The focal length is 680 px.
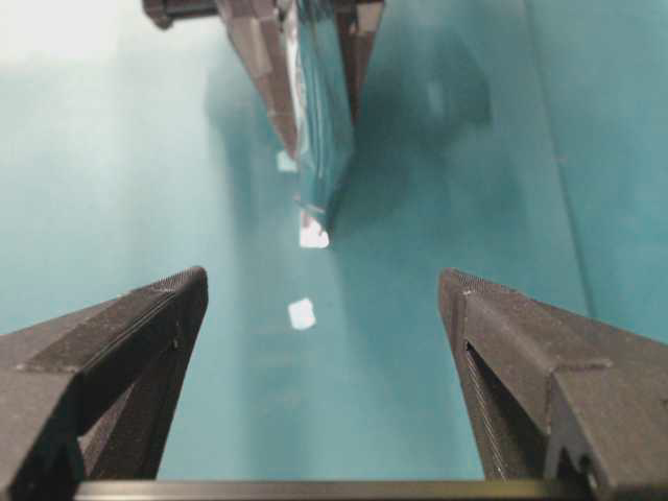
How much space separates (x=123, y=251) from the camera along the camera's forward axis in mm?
371

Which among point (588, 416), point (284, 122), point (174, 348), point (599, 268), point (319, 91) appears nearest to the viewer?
point (588, 416)

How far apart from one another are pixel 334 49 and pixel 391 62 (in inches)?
5.04

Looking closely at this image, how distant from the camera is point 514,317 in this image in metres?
0.11

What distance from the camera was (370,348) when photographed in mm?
360

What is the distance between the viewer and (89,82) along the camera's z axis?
1.297 feet

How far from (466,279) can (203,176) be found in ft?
0.88

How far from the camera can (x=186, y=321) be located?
0.14 m

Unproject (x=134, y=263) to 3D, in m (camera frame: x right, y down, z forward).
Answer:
(-0.106, 0.002, 0.369)

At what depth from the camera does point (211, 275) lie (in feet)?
1.21

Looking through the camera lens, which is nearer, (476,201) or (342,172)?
(342,172)

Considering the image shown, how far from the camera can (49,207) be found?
0.38 metres

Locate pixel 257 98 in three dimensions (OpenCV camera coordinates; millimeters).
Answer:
(-42, -94, 395)

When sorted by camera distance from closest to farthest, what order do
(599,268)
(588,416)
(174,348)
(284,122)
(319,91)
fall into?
(588,416) < (174,348) < (319,91) < (284,122) < (599,268)

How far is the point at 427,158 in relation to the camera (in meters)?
0.39

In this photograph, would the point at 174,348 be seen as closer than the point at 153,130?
Yes

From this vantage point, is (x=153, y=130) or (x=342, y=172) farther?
(x=153, y=130)

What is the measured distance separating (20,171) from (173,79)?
0.331 feet

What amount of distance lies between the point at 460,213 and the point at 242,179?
0.407 feet

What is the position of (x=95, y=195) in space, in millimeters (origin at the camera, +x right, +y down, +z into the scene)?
(-131, -36, 378)

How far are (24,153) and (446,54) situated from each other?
9.87 inches

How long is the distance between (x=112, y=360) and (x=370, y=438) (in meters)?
0.26

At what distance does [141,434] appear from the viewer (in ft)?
0.40
